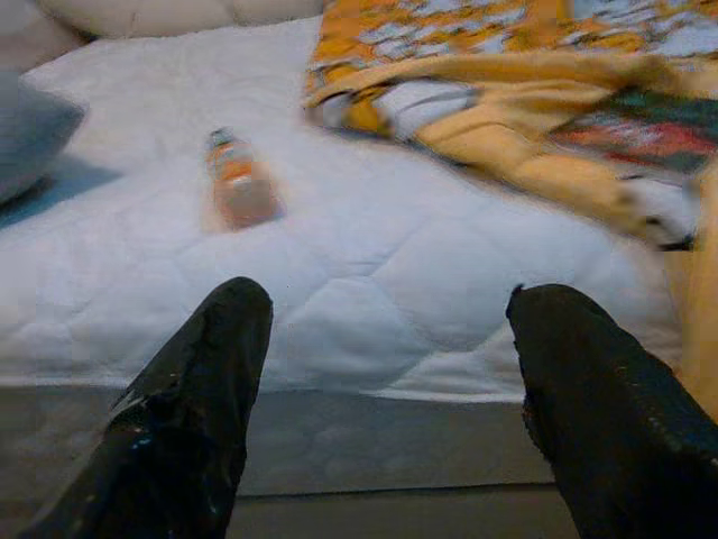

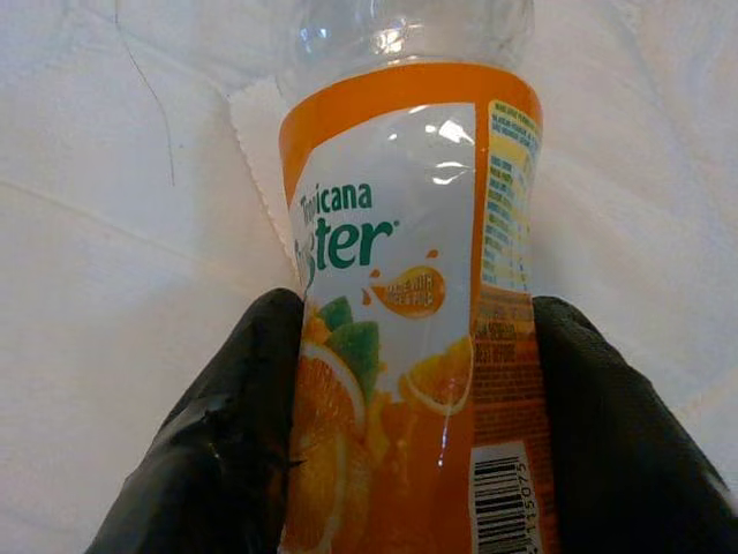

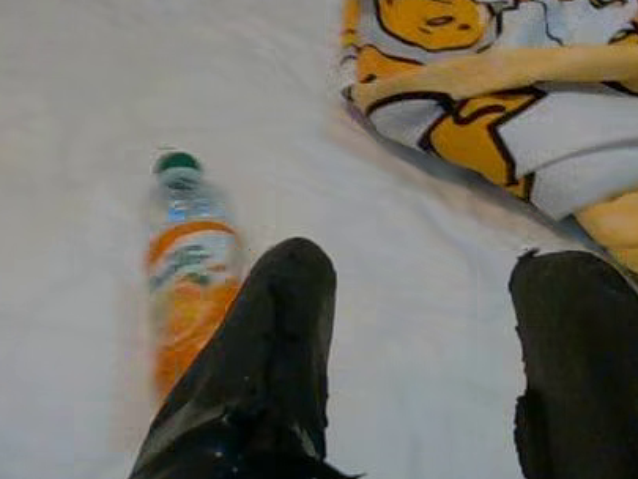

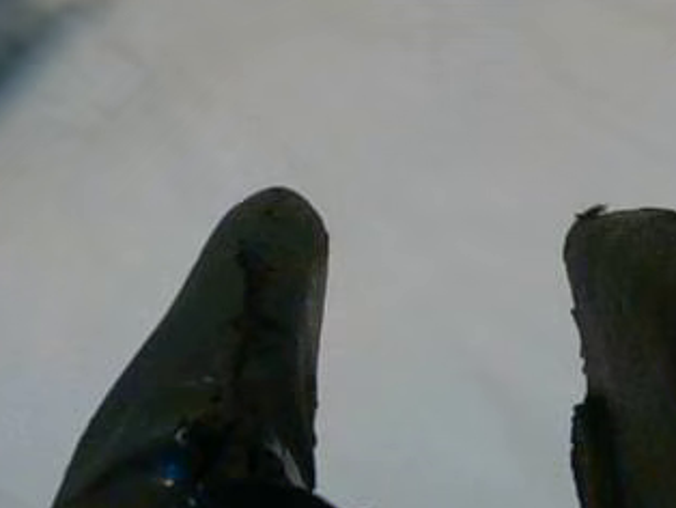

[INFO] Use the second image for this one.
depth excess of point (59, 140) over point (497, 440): 1.9 inches
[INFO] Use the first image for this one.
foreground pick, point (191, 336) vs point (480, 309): Point (191, 336)
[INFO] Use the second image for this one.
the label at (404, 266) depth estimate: 3.0 inches
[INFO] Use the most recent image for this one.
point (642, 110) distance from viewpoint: 16.7 inches
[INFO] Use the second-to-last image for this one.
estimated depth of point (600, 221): 13.6 inches
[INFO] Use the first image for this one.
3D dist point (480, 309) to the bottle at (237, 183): 9.9 inches
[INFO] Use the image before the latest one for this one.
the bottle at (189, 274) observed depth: 12.7 inches
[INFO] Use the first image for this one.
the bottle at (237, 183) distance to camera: 17.2 inches
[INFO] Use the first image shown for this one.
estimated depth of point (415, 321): 16.0 inches
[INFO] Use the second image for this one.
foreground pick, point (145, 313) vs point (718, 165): Point (145, 313)
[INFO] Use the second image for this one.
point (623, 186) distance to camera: 5.1 inches
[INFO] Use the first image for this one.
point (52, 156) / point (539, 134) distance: 21.4 inches
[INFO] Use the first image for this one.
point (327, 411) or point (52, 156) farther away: Point (52, 156)
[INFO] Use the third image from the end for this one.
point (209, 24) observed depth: 4.9 inches
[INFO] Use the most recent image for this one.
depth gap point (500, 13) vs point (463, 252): 5.4 inches
